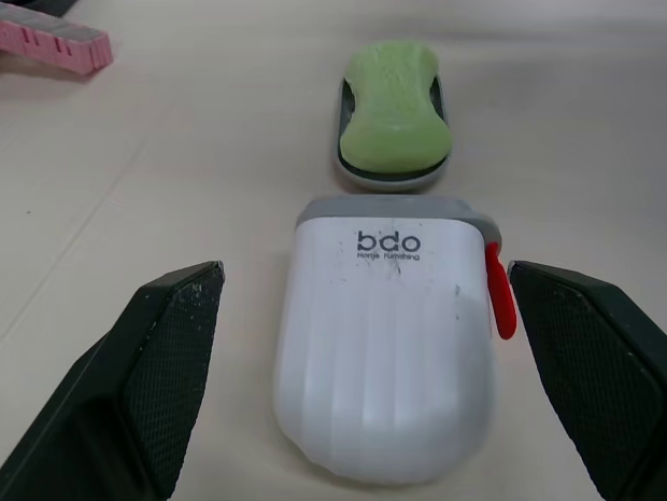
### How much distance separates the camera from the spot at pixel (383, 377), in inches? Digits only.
4.4

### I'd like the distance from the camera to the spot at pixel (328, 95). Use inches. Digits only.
9.7

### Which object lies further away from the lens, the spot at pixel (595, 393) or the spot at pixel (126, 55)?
spot at pixel (126, 55)

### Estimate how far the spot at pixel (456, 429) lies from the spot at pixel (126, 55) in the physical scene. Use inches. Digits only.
12.6

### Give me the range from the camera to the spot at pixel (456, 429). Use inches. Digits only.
4.2

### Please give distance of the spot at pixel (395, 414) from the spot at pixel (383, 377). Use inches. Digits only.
0.4

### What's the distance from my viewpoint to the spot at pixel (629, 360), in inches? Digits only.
2.5

